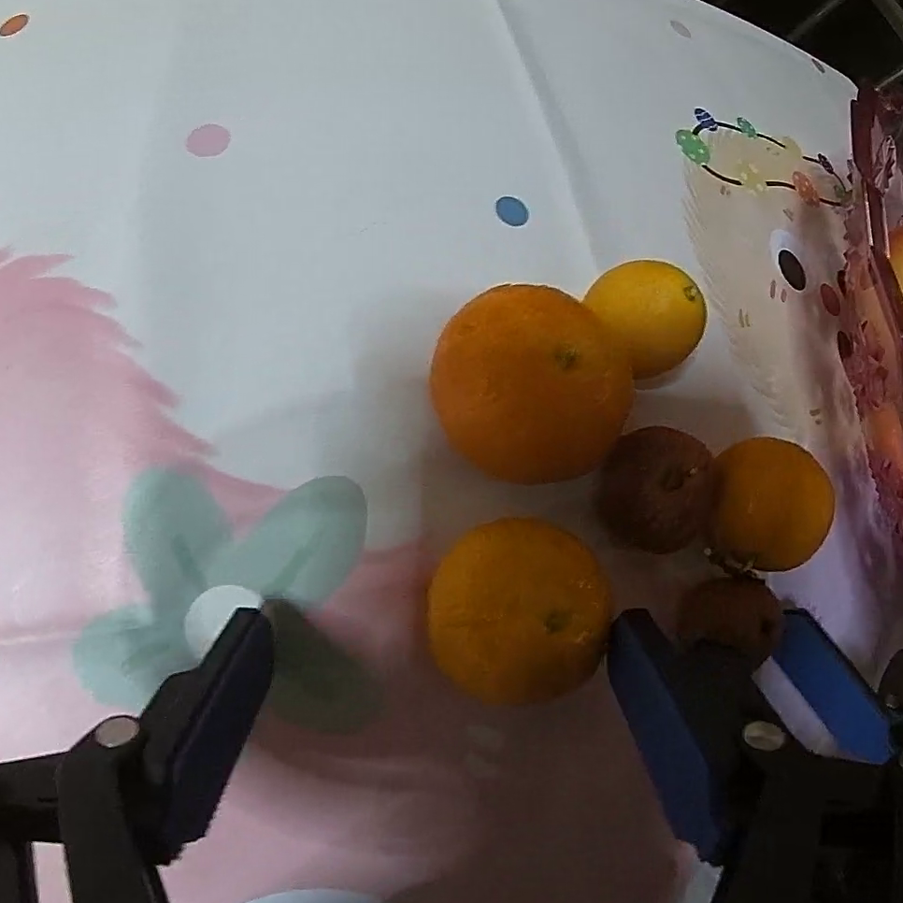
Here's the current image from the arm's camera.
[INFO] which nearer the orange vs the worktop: the orange
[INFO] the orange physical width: 38 mm
